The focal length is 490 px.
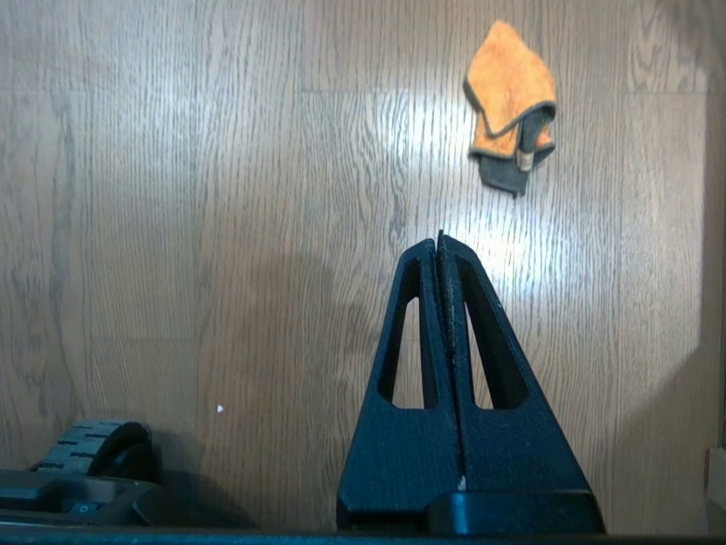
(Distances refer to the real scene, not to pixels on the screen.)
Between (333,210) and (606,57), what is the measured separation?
1.219 ft

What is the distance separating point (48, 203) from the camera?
620 mm

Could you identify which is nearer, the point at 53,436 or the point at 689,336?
the point at 689,336

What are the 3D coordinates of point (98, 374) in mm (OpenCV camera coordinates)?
(-322, 124, 617)

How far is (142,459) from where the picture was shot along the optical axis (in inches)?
22.22

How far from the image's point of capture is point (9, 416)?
629 mm

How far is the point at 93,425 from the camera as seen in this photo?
53.6 centimetres

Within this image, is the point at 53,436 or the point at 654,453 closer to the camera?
the point at 654,453

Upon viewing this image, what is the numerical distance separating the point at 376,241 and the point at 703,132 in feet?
1.353

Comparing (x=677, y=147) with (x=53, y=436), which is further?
(x=53, y=436)

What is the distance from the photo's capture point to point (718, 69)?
1.796 ft

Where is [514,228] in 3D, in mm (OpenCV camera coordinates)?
(180, -53, 566)

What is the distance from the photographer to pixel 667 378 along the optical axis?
21.79 inches

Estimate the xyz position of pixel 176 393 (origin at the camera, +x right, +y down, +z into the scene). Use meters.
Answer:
(-0.225, 0.146, 0.607)

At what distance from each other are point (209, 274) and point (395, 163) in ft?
0.851

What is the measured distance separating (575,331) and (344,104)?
38.5 centimetres

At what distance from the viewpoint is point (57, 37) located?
0.614 m

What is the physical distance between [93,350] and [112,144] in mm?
251

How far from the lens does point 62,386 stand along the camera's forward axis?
2.039ft

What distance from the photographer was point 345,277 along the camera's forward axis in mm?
585

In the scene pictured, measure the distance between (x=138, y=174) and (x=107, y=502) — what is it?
0.370 m
